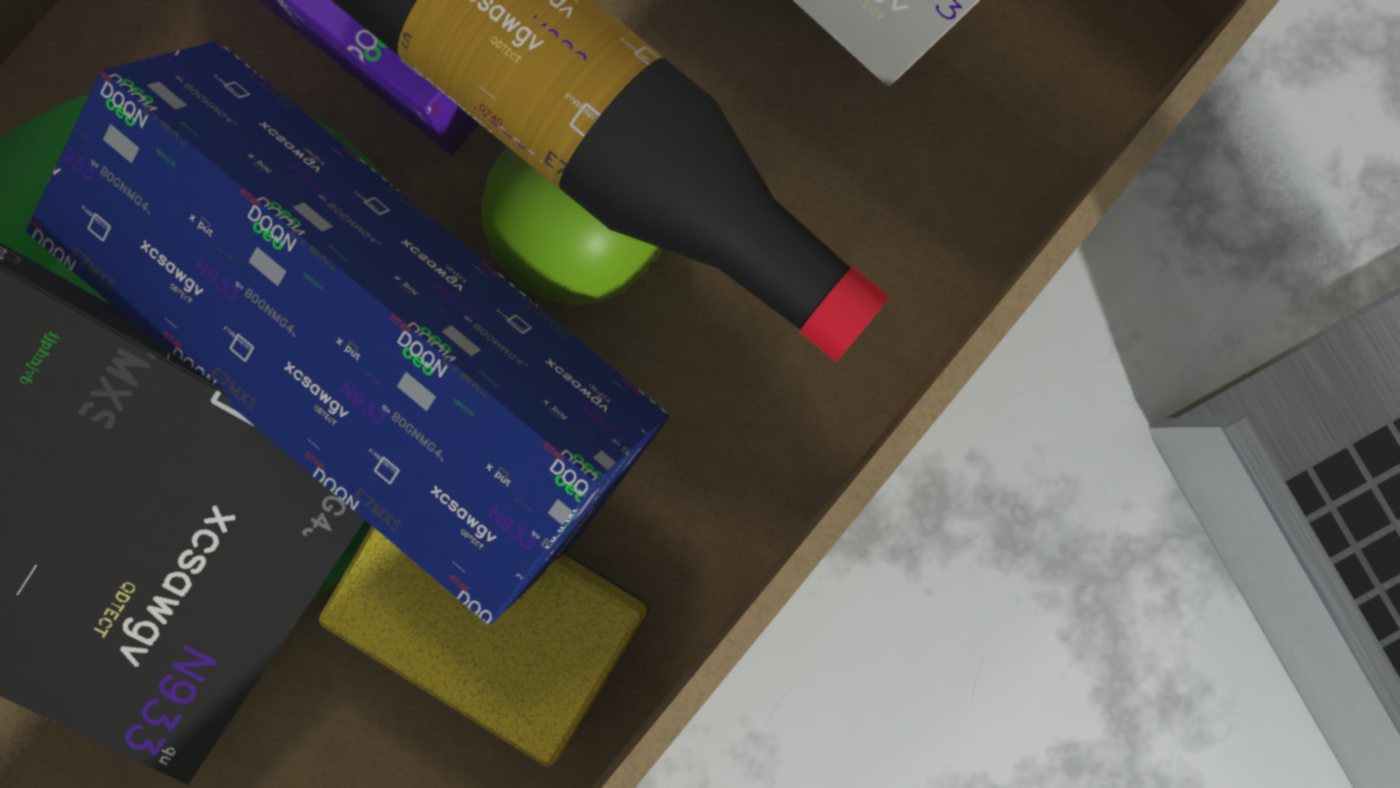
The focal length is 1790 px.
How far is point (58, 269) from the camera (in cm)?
73.9
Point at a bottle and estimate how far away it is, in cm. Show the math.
Pixel: (626, 143)
Opposite edges: (570, 197), (676, 69)
Size in the image = sqrt((676 - 570)^2 + (197 - 69)^2) = 166 px
Real size: about 5.8 cm
Distance from the camera = focal length * real size / size in the image = 1790 * 5.8 / 166 = 62.5 cm
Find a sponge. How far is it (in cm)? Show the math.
Pixel: (502, 662)
Opposite edges: (363, 541), (602, 687)
Size in the image = sqrt((602 - 363)^2 + (687 - 541)^2) = 280 px
Real size: about 10.7 cm
Distance from the camera = focal length * real size / size in the image = 1790 * 10.7 / 280 = 68.4 cm
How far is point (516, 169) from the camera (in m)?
0.675
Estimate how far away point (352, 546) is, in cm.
71.6
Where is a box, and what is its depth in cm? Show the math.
Pixel: (342, 321)
Opposite edges: (246, 417), (419, 209)
Size in the image = sqrt((419 - 246)^2 + (417 - 209)^2) = 271 px
Real size: about 10.0 cm
Distance from the camera = focal length * real size / size in the image = 1790 * 10.0 / 271 = 66.1 cm
